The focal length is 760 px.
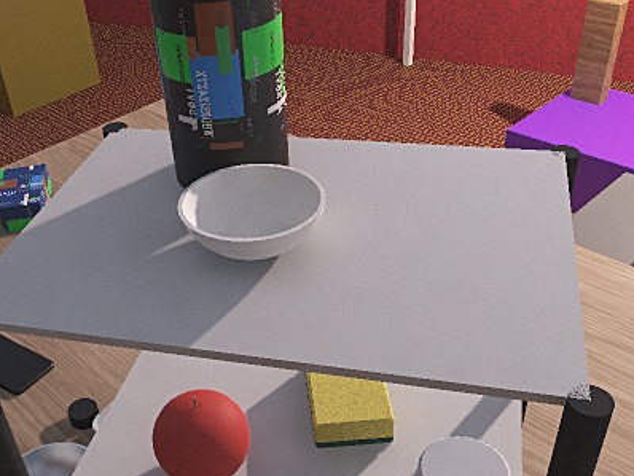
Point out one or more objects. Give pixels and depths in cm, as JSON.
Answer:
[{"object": "bowl", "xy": [252, 209], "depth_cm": 52.6}]

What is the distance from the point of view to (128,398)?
0.700m

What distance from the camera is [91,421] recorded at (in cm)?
97.5

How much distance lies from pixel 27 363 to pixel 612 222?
143.8 cm

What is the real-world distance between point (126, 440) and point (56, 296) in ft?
0.803

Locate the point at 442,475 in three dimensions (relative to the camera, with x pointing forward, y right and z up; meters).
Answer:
(0.495, 0.082, -0.156)

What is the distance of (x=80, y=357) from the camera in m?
1.095

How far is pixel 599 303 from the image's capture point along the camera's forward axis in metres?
1.175

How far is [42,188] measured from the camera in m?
1.416

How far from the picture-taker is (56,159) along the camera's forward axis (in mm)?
1621

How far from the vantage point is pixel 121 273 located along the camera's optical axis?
18.88 inches

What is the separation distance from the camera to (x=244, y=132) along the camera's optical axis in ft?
1.728

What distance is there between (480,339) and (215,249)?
0.543 ft

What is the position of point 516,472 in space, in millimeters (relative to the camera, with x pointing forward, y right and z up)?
(626, 164, -193)
